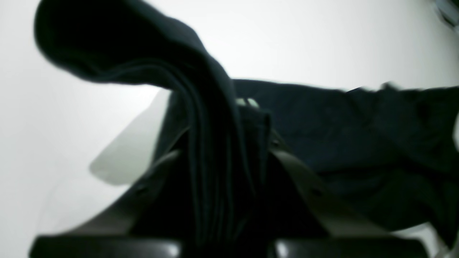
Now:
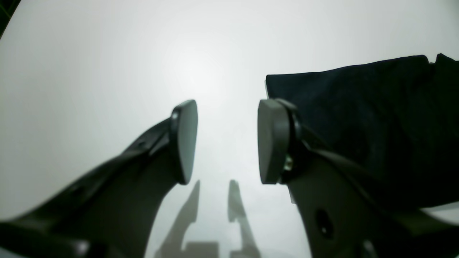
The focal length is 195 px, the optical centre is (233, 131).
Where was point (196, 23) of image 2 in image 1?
out of view
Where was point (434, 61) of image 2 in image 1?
[377, 90]
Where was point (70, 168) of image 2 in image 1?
out of view
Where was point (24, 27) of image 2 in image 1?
out of view
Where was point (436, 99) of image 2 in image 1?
[383, 129]
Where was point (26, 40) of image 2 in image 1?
out of view
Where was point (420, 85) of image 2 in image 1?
[371, 113]
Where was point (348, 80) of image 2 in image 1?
[312, 98]
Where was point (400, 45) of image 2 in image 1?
[354, 71]
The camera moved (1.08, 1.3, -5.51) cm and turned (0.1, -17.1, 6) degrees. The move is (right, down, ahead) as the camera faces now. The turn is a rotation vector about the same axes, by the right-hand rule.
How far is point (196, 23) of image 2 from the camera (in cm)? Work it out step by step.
Same point in image 1: out of view, so can't triangulate
Depth: about 34.4 cm
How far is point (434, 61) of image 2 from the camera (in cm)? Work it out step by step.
Same point in image 1: (377, 90)
Lens distortion: small
Corrected for the turn = (377, 90) rotated by (-0.1, 17.1, -6) degrees = (489, 52)
Disparity in x = 489 - 434 = 55 px
Pixels from centre = 489 - 233 = 256 px
Depth = (focal length * move right - pixels from centre * move ahead) / disparity = (195 * 1.08 - 256 * (-5.51)) / 55 = (210.6 - (-1410.56)) / 55 = 1621.16 / 55 = 29.5 cm
